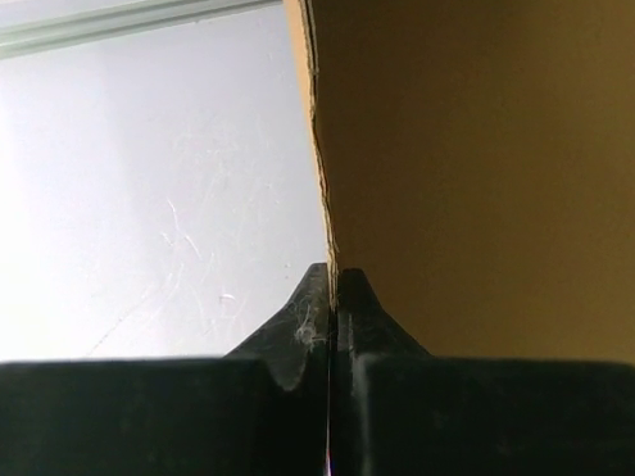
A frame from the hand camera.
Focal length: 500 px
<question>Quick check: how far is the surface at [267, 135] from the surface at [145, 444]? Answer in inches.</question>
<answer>28.5 in</answer>
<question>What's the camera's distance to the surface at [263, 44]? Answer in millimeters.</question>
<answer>765 mm</answer>
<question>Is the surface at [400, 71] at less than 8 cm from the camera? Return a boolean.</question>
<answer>false</answer>
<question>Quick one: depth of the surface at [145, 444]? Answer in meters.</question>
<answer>0.032 m</answer>
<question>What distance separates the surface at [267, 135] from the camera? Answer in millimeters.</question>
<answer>734 mm</answer>
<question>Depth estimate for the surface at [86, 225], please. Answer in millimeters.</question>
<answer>686 mm</answer>
